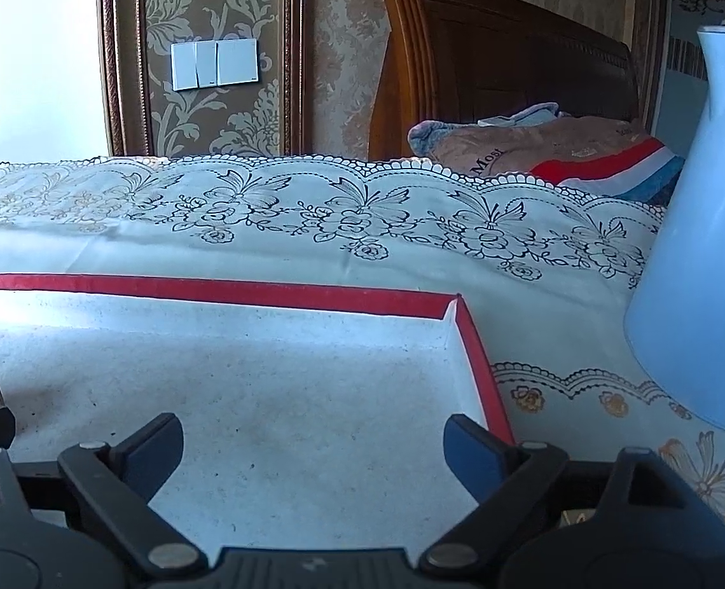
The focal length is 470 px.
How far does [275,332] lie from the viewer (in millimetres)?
251

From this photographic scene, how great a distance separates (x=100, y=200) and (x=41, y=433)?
0.315m

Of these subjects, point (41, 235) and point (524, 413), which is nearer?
point (524, 413)

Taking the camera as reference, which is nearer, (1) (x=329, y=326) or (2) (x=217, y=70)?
(1) (x=329, y=326)

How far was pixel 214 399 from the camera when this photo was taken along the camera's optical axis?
0.214 meters

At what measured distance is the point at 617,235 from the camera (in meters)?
0.443

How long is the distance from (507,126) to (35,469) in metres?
1.312

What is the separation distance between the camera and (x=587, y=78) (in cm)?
162.1

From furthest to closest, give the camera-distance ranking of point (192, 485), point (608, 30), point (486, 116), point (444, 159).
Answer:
1. point (608, 30)
2. point (486, 116)
3. point (444, 159)
4. point (192, 485)

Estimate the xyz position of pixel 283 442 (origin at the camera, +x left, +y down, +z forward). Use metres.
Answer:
(0.033, 0.064, 0.197)

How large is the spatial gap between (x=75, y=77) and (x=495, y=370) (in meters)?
0.801

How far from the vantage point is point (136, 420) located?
0.198 m

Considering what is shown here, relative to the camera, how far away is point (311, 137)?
1062 mm

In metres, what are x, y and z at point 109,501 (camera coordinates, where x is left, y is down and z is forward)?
(0.040, 0.033, 0.063)

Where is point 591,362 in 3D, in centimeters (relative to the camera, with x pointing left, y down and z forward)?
(-14.1, 4.0, 26.3)

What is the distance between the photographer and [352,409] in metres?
0.217

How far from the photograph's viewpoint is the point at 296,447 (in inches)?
7.70

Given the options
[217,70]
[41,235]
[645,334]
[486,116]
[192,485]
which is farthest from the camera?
[486,116]

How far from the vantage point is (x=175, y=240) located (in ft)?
1.163

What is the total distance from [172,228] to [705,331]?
39.6 centimetres

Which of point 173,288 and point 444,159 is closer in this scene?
point 173,288

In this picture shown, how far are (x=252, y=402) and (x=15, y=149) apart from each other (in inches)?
30.50

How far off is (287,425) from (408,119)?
38.51 inches
